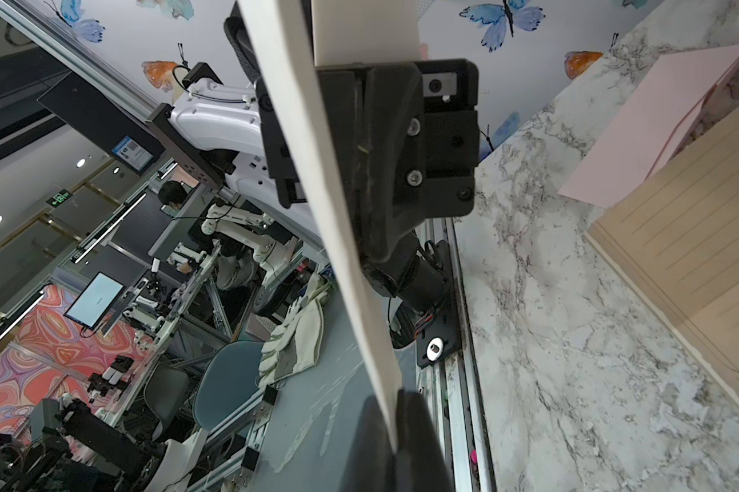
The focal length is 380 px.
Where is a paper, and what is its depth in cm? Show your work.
Location: (652, 123)
Edge pixels: (592, 204), (709, 48)
Apparent size = sqrt((709 - 592)**2 + (204 - 48)**2) = 195 px
True size ~ 22.0 cm
Depth = focal length * true size / apparent size = 380 * 22.0 / 195 = 42.9 cm
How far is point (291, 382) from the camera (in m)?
0.781
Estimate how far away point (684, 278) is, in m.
0.308
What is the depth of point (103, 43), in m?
0.691
